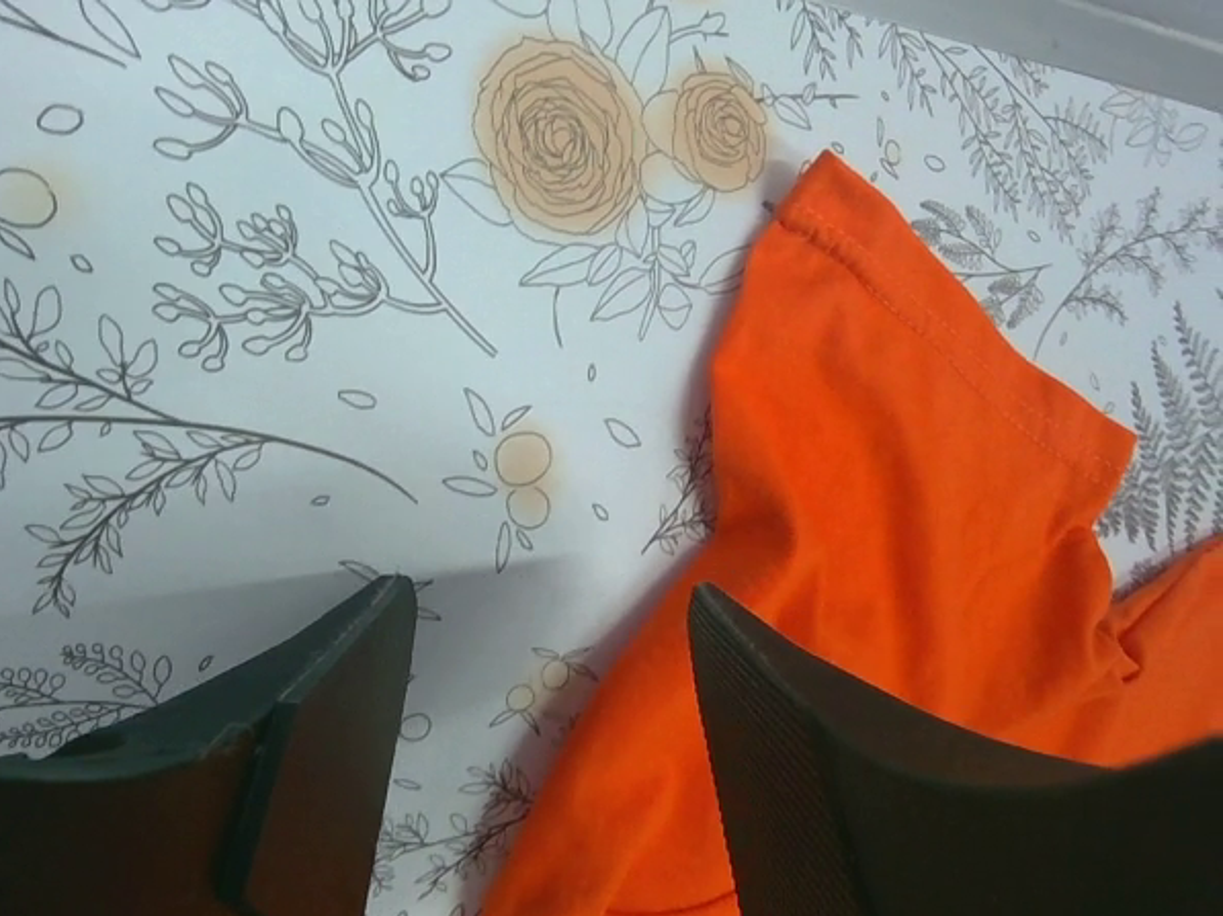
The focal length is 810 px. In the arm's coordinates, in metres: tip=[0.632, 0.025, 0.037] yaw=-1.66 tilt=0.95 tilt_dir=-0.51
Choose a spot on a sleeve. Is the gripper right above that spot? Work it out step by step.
Sleeve: pixel (937, 431)
Spot straight below the gripper: (505, 584)
Offset right in the picture ≈ 0.122 m
Offset up in the picture ≈ 0.034 m
Picture right, in the arm's axes = (cos(yaw), sin(yaw)) = (cos(-1.66), sin(-1.66)) = (-0.089, -0.996)
Picture up, in the arm's axes = (-sin(yaw), cos(yaw)) = (0.996, -0.089)
Move = offset right × picture right + offset up × picture up = 0.122 × (-0.089, -0.996) + 0.034 × (0.996, -0.089) = (0.023, -0.125) m
Target = tip + move = (0.632, 0.025) + (0.023, -0.125) = (0.655, -0.100) m
Distance to move = √(0.023² + (-0.125)²) = 0.127 m
Lined up (within 0.02 m)? 0.127 ≥ 0.02, so no
